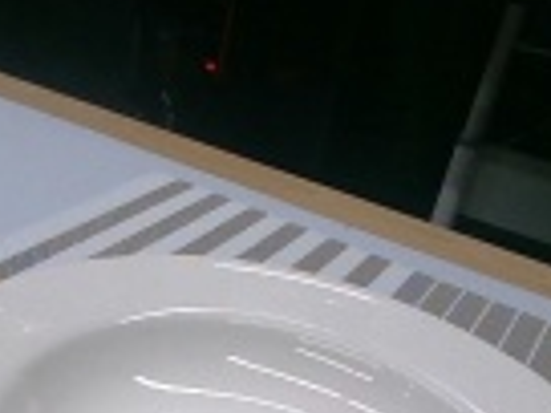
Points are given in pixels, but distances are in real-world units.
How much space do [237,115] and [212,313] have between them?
1.748 m

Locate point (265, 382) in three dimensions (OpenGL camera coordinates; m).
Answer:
(-0.004, -0.059, -0.297)

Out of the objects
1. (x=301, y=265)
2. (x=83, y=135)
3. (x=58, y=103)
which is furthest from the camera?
(x=58, y=103)

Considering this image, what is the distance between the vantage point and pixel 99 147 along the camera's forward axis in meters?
0.510

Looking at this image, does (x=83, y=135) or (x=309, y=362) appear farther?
(x=83, y=135)

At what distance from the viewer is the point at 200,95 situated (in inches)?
81.00

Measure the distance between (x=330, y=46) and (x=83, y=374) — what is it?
1.702m

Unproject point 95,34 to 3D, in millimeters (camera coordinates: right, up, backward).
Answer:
(-360, 343, -1744)

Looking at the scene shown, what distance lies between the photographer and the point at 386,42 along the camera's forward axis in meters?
1.868

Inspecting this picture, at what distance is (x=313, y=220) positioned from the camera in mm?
476

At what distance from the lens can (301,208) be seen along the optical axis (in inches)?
19.22

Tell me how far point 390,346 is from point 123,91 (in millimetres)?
1578

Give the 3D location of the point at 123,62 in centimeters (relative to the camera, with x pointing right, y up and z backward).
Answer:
(-31.1, 29.3, -179.0)

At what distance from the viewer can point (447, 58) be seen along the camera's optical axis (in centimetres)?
182.6

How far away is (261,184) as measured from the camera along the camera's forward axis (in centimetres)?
55.5

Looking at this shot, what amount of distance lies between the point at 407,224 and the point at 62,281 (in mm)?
290

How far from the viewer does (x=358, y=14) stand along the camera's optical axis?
1.878 metres

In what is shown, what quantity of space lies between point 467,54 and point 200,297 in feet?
5.177

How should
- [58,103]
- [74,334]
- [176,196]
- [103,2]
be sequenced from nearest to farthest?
[74,334] < [176,196] < [58,103] < [103,2]

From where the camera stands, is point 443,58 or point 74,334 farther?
point 443,58

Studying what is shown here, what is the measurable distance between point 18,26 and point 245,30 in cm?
52.7

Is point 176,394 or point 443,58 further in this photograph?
point 443,58

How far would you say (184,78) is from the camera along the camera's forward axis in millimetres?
2054
